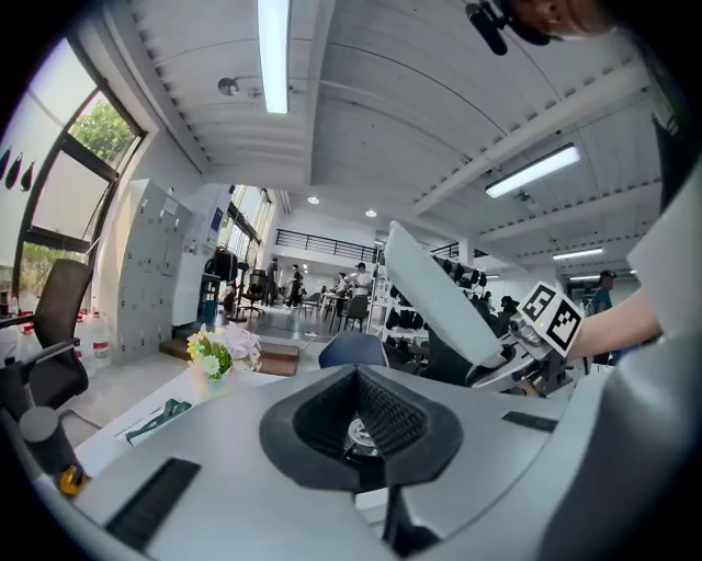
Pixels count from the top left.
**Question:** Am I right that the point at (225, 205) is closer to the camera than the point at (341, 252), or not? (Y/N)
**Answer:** Y.

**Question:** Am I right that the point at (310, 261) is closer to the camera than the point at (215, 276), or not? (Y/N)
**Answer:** N.

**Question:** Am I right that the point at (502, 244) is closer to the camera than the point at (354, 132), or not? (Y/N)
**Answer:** N.

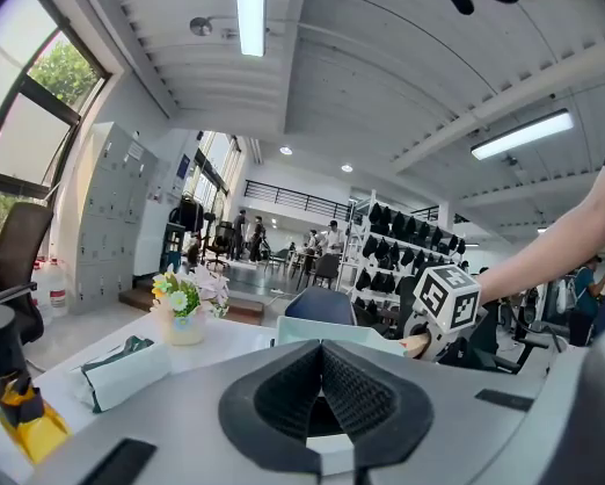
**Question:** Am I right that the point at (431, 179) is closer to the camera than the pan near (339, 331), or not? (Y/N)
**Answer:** N.

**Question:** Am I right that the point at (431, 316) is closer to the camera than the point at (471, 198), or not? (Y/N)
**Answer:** Y.

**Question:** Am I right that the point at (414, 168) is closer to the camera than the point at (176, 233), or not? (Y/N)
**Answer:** Y.

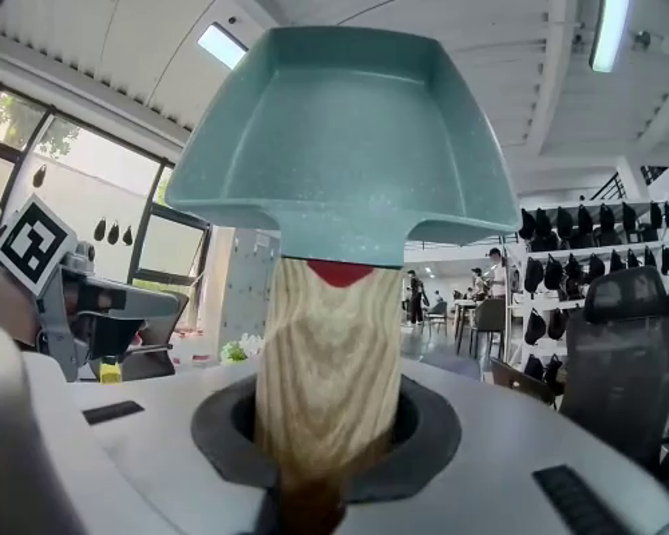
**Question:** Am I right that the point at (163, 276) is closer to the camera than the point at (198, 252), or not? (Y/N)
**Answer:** Y.

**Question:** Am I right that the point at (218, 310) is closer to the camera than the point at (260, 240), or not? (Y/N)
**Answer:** Y.

